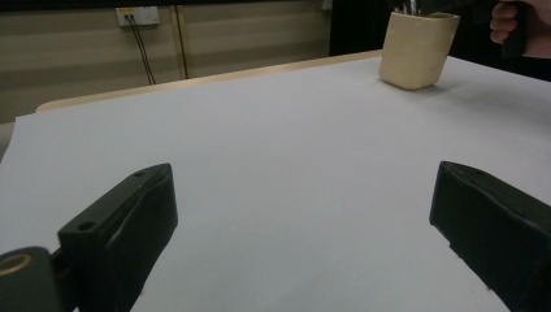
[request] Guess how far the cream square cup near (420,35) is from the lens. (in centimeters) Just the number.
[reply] 41
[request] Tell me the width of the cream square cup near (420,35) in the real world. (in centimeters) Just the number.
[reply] 10
